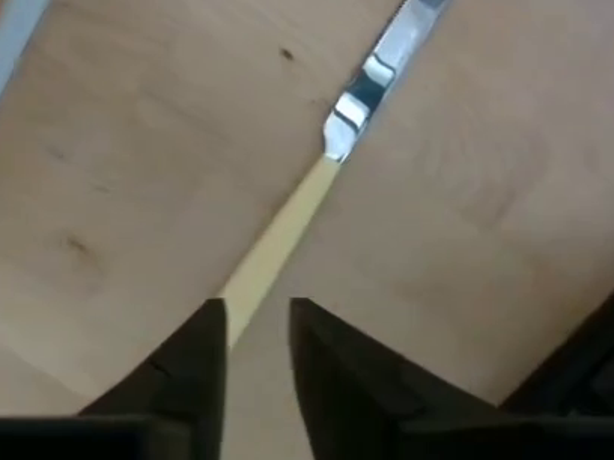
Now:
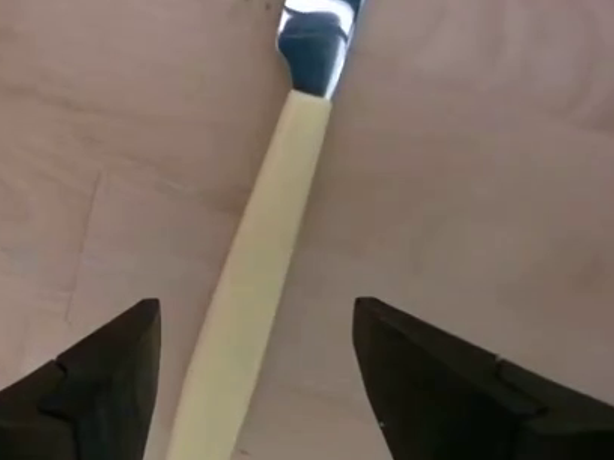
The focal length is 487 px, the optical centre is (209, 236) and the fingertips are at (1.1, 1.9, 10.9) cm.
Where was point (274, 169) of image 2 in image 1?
[302, 192]
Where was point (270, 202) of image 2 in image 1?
[290, 216]
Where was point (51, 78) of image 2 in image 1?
[203, 112]
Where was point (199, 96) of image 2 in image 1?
[274, 144]
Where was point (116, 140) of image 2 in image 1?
[225, 154]
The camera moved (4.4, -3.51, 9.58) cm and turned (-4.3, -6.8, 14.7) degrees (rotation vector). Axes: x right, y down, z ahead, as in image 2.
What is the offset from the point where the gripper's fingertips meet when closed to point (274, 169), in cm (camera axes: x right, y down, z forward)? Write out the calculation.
In image 1: (302, 192)
Lens distortion: small
Without the rotation = (302, 192) rotated by (4.3, 6.8, -14.7) degrees = (345, 123)
Disparity in x = 345 - 274 = 71 px
Pixels from centre = 345 - 209 = 136 px
Depth = (focal length * move right - pixels from centre * move ahead) / disparity = (487 * 4.4 - 136 * 9.58) / 71 = (2142.8 - 1302.88) / 71 = 839.92 / 71 = 11.8 cm
Right of the camera = (x - centre x) * depth / focal length = (274 - 209) * 11.8 / 487 = 1.6 cm
Down from the camera = (y - centre y) * depth / focal length = (169 - 236) * 11.8 / 487 = -1.6 cm
From the fingertips = (right, down, depth) - fingertips = (1.6, -1.6, 11.8) - (1.1, 1.9, 10.9) = (0.5, -3.5, 0.9) cm
Is that point where the fingertips would close? no
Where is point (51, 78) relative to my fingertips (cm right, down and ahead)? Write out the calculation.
In image 1: (203, 112)
Lens distortion: small
Without the rotation = (203, 112) rotated by (4.3, 6.8, -14.7) degrees = (224, 71)
Disparity in x = 224 - 51 = 173 px
Pixels from centre = 224 - 209 = 15 px
Depth = (focal length * move right - pixels from centre * move ahead) / disparity = (487 * 4.4 - 15 * 9.58) / 173 = (2142.8 - 143.7) / 173 = 1999.1 / 173 = 11.6 cm
Right of the camera = (x - centre x) * depth / focal length = (51 - 209) * 11.6 / 487 = -3.8 cm
Down from the camera = (y - centre y) * depth / focal length = (78 - 236) * 11.6 / 487 = -3.8 cm
From the fingertips = (right, down, depth) - fingertips = (-3.8, -3.8, 11.6) - (1.1, 1.9, 10.9) = (-4.9, -5.7, 0.7) cm
Is that point where the fingertips would close? no
